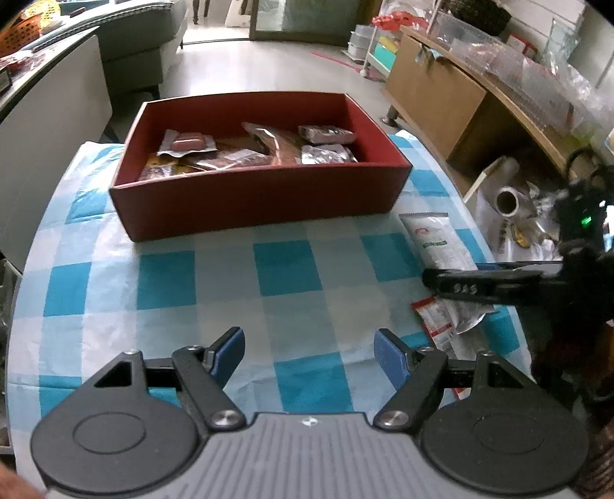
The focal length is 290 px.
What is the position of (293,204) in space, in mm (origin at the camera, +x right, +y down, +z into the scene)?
(-14, -58, 261)

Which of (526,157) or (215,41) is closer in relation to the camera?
(526,157)

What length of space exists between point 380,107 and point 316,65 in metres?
0.471

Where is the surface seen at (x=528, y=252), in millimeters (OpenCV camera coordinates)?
(437, -29, 443)

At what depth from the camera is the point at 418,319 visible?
252 millimetres

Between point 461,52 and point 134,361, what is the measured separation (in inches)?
31.07

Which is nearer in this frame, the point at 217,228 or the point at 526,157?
the point at 217,228

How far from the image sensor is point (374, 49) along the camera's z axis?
3.357 ft

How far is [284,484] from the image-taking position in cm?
4.1

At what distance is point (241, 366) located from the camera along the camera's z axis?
20.3cm

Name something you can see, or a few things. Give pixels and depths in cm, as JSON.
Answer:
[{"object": "long silver snack packet", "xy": [438, 239], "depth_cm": 27.4}, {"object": "red-and-silver packet", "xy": [441, 323], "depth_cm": 24.6}, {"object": "wooden cabinet", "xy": [433, 100], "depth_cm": 62.4}, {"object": "grey sofa", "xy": [134, 50], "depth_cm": 52.8}, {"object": "red open box", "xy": [261, 207], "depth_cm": 25.4}, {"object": "blue-checked tablecloth", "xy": [283, 269], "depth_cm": 25.4}]

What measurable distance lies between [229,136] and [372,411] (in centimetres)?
35.9

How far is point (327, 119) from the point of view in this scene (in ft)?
1.215

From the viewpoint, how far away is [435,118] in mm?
639

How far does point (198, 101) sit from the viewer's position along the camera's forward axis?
0.974ft

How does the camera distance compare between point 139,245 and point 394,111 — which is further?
point 394,111

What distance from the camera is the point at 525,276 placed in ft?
0.456

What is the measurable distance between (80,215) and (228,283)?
0.663 ft
